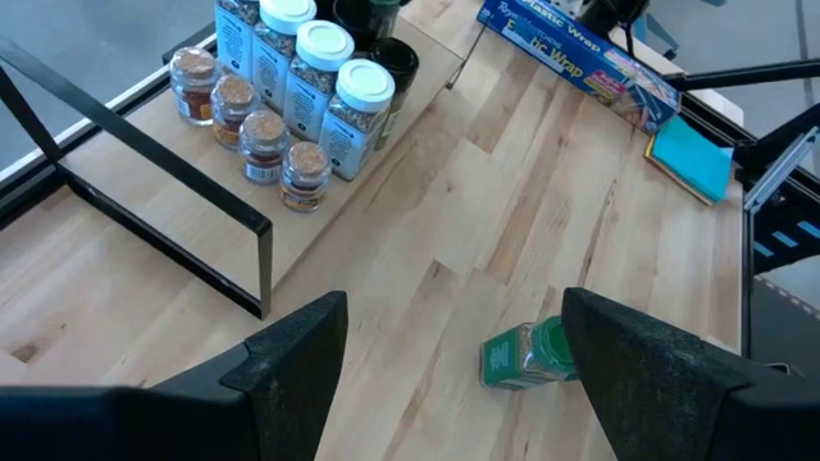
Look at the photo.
- Judging by the image, how wide do you think the white-topped jar at (365, 85) is? Don't use digits.
- Four centimetres.
- How far off is the green-topped jar at (525, 356) from whoever took this picture? Don't use digits.
- Thirty-four centimetres.
- Estimate depth: the white-topped jar at (365, 85). Don't use digits.
- Thirty-two centimetres.
- how far the green-topped jar at (525, 356) from the white-topped jar at (365, 85)
Don't use digits.
- Twenty-five centimetres.
